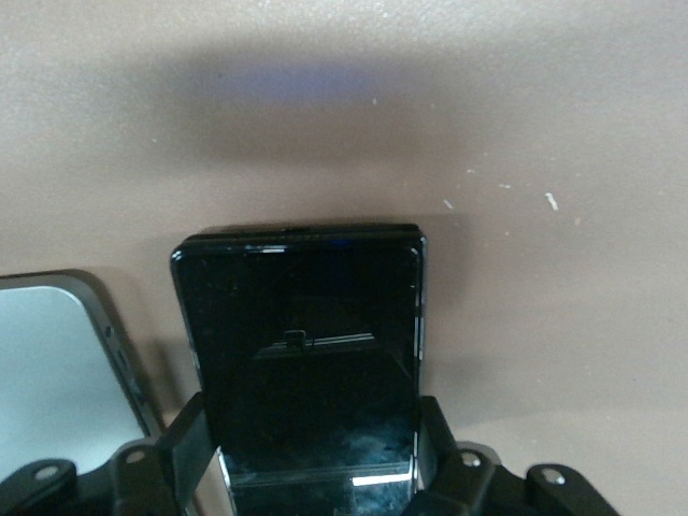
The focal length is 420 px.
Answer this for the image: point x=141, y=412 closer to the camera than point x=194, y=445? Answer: no
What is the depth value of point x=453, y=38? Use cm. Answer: 10.4 cm
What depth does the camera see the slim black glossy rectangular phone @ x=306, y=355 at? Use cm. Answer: 12.8 cm
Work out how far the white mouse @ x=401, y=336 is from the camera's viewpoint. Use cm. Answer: can't see any white mouse
